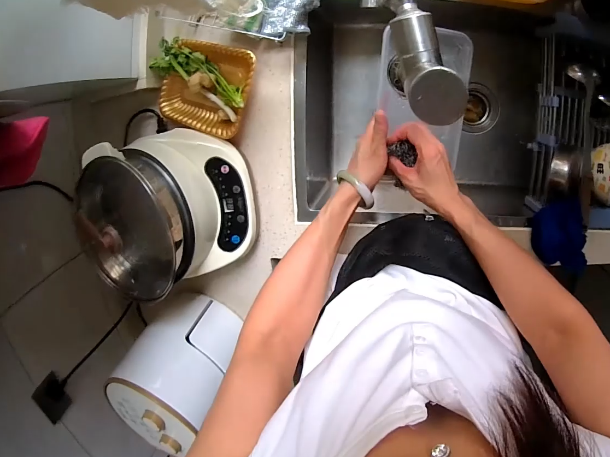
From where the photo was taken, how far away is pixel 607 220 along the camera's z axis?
1.424 feet

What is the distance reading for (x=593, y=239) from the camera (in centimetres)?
45.2

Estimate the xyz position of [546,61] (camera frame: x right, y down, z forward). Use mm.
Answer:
(409, -303, 427)

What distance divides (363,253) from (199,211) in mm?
264

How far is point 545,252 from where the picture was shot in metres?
0.48

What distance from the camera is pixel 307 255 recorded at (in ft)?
1.36

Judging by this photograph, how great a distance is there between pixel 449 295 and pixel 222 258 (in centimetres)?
38.4

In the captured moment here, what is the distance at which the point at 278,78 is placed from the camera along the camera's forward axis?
0.51m

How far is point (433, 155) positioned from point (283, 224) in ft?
0.95

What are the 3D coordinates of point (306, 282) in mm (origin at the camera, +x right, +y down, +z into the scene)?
(1, 65, 410)

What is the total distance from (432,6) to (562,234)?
0.97 meters

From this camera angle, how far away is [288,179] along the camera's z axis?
567mm

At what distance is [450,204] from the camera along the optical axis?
0.41 meters

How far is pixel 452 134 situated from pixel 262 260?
0.40 metres

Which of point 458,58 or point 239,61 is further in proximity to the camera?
point 239,61

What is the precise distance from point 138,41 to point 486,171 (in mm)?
767

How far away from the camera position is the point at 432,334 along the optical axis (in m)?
0.29

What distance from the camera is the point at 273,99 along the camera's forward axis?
0.52 meters

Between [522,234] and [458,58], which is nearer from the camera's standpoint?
[458,58]

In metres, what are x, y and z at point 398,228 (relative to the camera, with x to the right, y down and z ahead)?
(0.124, 0.000, 0.434)
